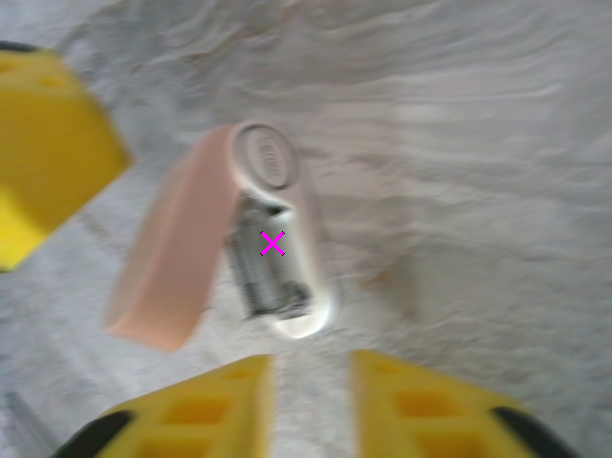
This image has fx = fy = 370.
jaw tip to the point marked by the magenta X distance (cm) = 4
